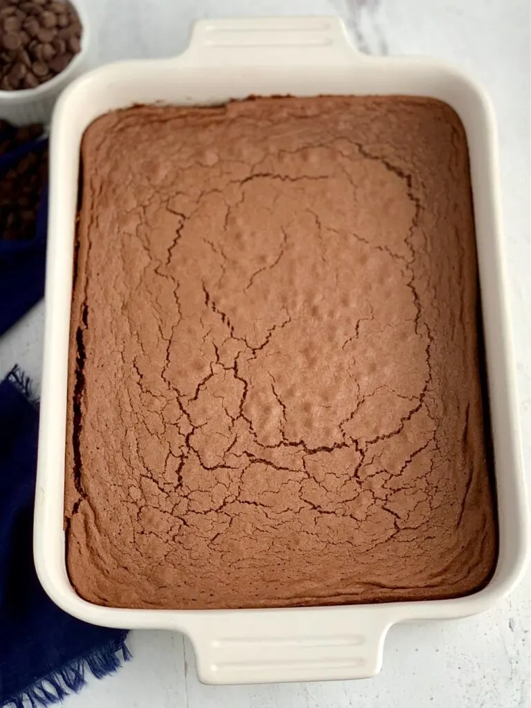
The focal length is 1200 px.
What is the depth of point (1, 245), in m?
0.711
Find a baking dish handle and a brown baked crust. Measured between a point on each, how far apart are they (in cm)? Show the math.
Baking dish handle: at (292, 645), depth ≈ 61.4 cm
Brown baked crust: at (277, 358), depth ≈ 67.3 cm
Gap in the image plane ≈ 14.6 cm
Depth gap = 67.3 - 61.4 = 5.9 cm
Distance = √(gap in the image plane² + depth gap²) = √(14.6² + 5.9²) = 15.7 cm
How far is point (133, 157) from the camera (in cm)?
70.2
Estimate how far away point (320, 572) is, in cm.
65.1
